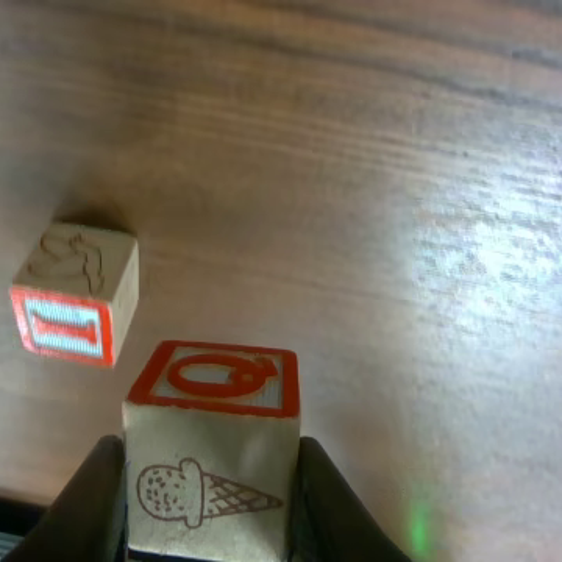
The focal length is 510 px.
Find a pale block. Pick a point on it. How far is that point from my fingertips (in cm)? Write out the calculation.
Where the fingertips would meet: pixel (207, 465), depth ≈ 9.5 cm
Pale block: pixel (209, 408), depth ≈ 8.4 cm
Ahead = object depth - fingertip depth = 8.4 - 9.5 = -1.1 cm
Right of the fingertips ≈ 0.0 cm
Down from the fingertips ≈ -1.3 cm
Total distance = sqrt(ahead^2 + right^2 + down^2) = sqrt((-1.1)^2 + 0.0^2 + (-1.3)^2) = 1.7 cm
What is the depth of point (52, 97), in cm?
13.2
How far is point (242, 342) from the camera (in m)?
0.188
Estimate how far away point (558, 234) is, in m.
0.138
